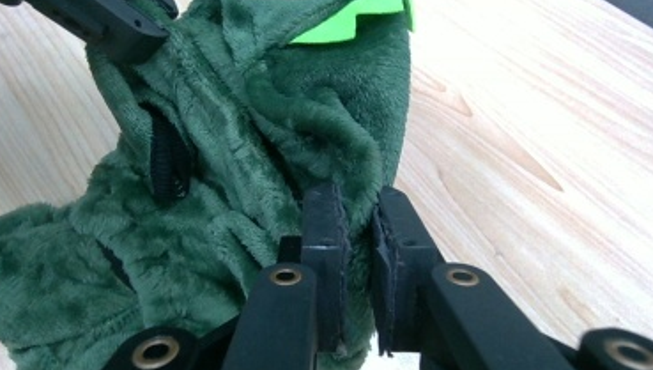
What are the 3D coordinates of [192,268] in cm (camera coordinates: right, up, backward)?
(-5.6, -3.5, -15.9)

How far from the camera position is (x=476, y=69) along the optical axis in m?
0.279

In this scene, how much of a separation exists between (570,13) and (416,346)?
1.139ft

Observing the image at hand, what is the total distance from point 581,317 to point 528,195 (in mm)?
71

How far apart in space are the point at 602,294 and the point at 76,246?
261 mm

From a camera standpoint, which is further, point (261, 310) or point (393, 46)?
point (393, 46)

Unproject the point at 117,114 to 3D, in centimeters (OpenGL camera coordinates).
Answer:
(-8.3, 2.8, -15.1)

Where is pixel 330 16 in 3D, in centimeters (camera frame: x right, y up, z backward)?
(0.1, 4.9, -11.3)

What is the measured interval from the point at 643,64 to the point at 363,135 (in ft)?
1.022

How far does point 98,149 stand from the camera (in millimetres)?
225

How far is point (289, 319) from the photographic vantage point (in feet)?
0.198

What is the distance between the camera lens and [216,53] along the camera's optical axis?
0.134 m

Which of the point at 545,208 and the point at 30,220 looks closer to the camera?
the point at 30,220

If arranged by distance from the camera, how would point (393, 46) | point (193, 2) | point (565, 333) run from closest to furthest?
point (393, 46), point (193, 2), point (565, 333)

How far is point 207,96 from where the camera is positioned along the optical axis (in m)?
0.131

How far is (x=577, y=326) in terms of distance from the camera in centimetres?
19.4

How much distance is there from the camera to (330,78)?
113 millimetres

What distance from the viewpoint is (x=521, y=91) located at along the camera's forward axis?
0.271m

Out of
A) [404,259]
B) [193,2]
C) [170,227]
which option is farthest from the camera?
[170,227]

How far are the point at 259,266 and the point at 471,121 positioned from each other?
190 millimetres

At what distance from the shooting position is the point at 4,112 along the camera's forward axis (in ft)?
0.764

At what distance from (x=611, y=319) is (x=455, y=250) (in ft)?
0.274
